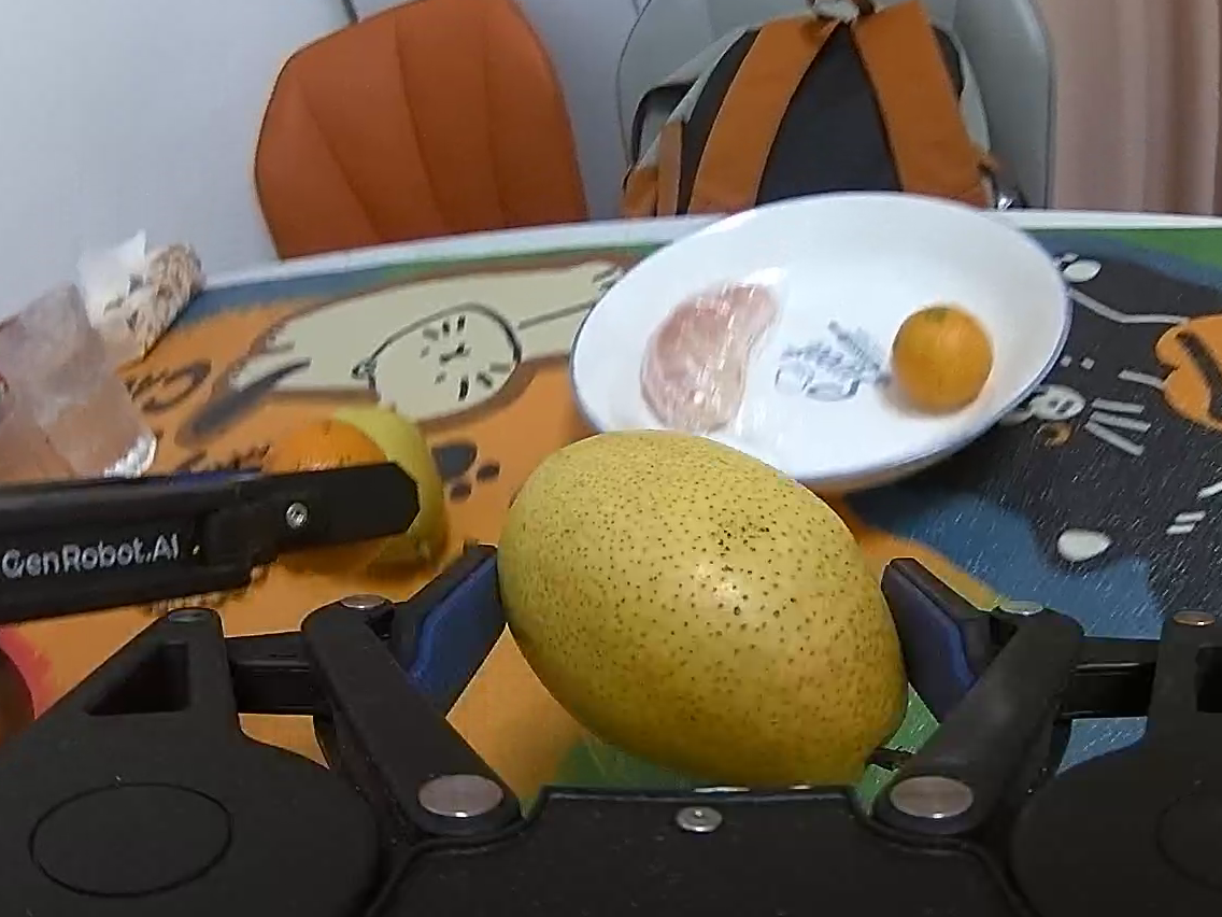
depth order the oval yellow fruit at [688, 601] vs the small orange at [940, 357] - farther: the small orange
